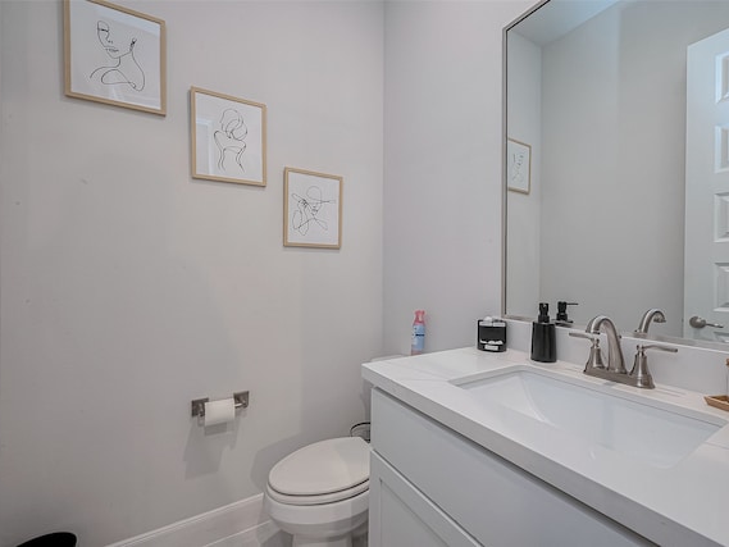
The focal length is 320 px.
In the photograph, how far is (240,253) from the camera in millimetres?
1366

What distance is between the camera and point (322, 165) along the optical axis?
1549 mm

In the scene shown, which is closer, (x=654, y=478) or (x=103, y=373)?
(x=654, y=478)

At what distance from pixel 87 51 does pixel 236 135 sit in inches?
19.1

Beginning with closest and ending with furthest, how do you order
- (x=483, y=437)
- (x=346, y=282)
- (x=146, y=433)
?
(x=483, y=437) < (x=146, y=433) < (x=346, y=282)

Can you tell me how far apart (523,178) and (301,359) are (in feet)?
3.87

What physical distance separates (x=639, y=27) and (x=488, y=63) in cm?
46

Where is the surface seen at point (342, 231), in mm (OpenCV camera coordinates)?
(-102, -211, 1618)

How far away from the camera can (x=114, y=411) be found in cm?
117

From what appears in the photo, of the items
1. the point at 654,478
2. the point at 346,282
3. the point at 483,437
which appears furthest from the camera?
the point at 346,282

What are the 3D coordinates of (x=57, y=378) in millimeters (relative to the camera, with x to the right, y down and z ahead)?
(-990, 340, 1099)

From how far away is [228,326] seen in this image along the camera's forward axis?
1348mm

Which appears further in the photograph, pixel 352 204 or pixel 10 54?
pixel 352 204

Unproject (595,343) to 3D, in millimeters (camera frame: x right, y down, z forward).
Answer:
(584, 177, 784)

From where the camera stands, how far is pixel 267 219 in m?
1.42

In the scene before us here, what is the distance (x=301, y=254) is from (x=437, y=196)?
0.66 m

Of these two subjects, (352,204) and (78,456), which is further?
(352,204)

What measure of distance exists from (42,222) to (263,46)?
105 centimetres

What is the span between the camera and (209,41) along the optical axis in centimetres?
130

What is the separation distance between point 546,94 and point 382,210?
2.95 ft

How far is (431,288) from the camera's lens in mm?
1416

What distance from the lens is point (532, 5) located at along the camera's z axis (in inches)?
39.5

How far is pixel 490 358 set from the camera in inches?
38.6
